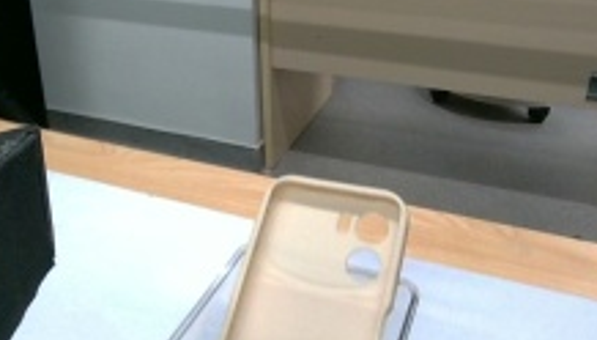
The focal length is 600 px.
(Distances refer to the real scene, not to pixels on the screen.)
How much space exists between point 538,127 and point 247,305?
1.887 m

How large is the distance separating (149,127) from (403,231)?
5.366 feet

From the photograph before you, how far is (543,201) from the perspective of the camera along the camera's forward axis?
1644mm

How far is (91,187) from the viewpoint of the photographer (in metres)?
0.522

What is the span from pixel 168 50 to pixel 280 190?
1.429 meters

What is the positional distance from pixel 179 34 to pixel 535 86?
3.072 ft

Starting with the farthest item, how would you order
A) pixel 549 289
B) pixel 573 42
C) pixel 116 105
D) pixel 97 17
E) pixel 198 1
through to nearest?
pixel 116 105
pixel 97 17
pixel 198 1
pixel 573 42
pixel 549 289

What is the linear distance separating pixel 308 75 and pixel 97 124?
706 millimetres

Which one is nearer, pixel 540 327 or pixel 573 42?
pixel 540 327

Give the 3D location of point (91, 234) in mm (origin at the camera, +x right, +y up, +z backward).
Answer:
(-162, -50, -465)

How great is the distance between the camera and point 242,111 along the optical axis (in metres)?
1.694

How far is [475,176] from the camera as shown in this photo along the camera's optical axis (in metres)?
1.750

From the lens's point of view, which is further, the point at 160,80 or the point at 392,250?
the point at 160,80

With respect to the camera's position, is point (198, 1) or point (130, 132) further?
point (130, 132)

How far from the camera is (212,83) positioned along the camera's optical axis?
168.3 cm

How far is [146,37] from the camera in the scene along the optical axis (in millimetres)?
1677

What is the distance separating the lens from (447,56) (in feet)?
4.667

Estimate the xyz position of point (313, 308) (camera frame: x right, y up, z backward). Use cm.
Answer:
(0.7, -6.9, -31.1)

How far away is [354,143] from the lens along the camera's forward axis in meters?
1.924

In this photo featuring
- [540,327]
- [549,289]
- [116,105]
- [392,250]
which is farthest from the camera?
[116,105]

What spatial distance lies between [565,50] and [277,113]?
30.85 inches

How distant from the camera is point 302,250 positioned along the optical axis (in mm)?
326

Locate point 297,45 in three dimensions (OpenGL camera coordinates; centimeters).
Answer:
(-0.5, 33.2, -155.8)
